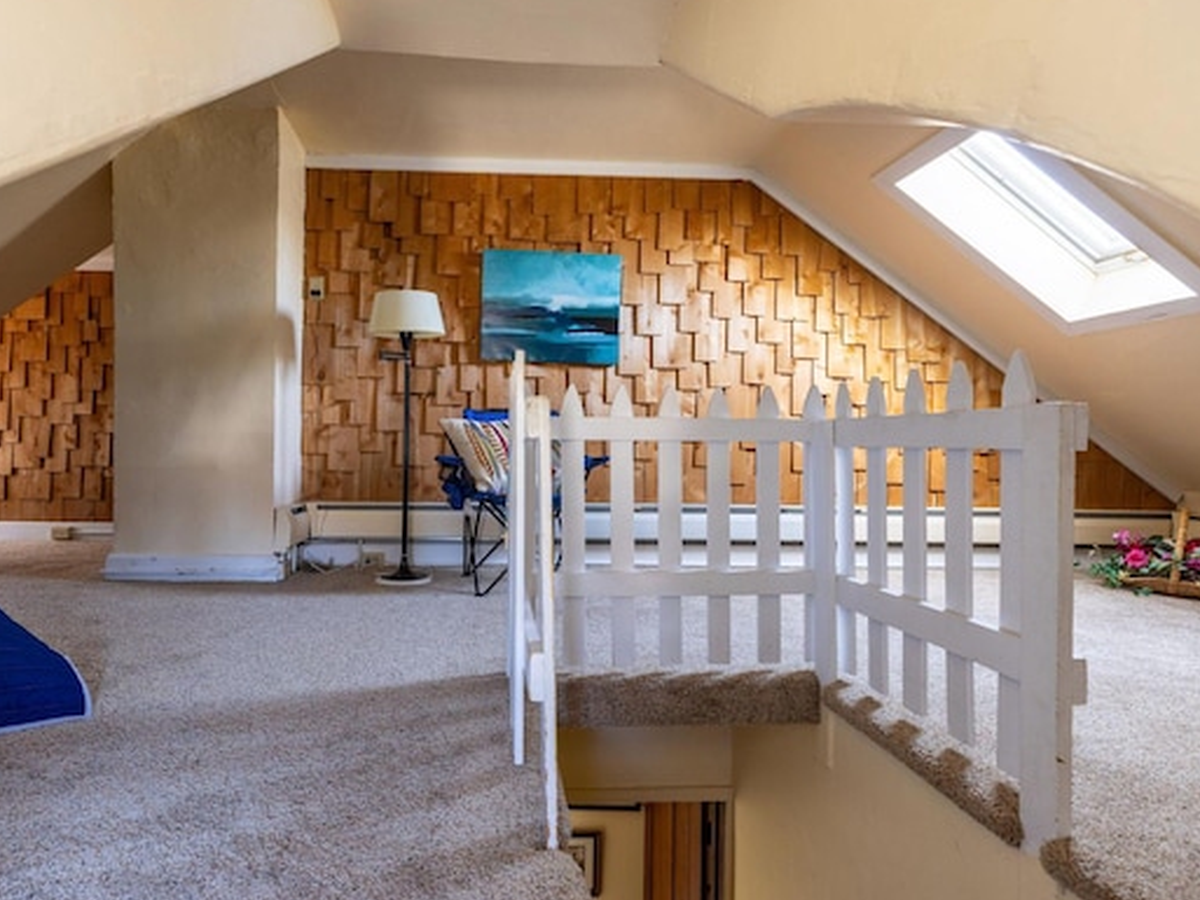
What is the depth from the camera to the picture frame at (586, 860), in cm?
412.9
